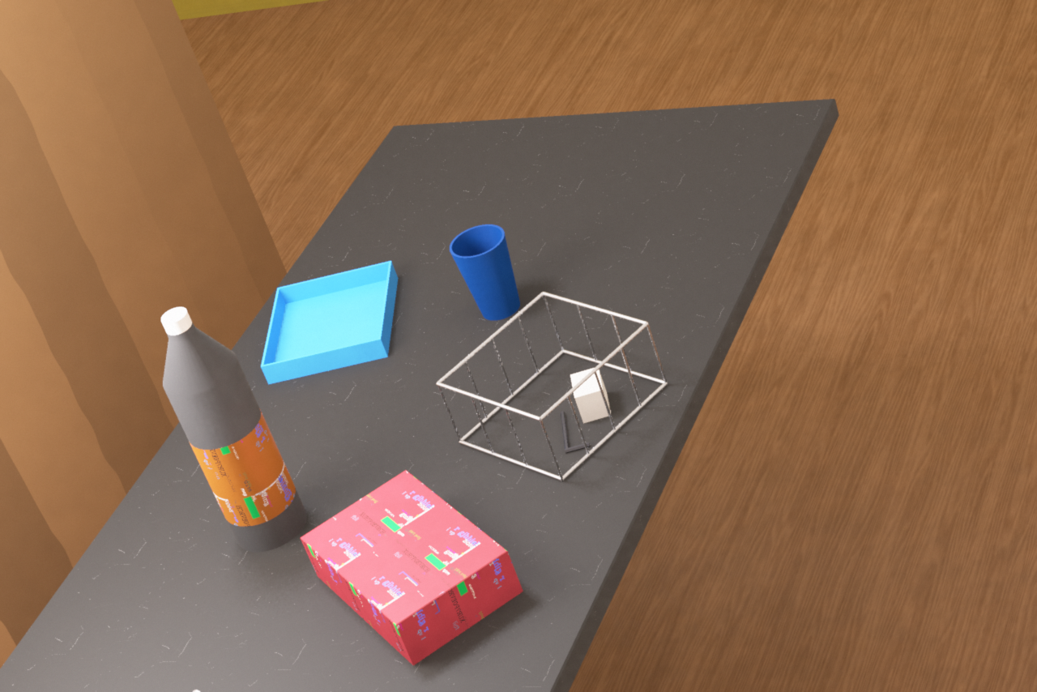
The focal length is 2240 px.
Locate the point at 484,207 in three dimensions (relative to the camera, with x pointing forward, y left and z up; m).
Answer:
(3.082, 0.046, 0.190)

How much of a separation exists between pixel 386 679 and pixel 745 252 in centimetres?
77.8

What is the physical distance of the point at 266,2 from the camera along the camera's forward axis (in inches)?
224.75

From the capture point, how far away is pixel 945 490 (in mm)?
3454

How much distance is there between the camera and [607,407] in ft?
8.384

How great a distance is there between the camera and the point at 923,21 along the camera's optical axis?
4668 mm

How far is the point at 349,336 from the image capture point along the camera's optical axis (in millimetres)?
2908

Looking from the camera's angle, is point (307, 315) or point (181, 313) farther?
point (307, 315)

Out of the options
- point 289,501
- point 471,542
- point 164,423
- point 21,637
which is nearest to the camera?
point 471,542

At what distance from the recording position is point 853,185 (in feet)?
13.890

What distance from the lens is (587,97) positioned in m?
4.828

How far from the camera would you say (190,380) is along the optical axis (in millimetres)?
2460

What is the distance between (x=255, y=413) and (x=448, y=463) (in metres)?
0.246

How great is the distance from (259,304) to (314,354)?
2.481ft

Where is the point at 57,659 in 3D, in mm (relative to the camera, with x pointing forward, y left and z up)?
(2537, 524, -356)

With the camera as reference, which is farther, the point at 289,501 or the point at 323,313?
the point at 323,313

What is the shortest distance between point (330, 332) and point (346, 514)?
483mm
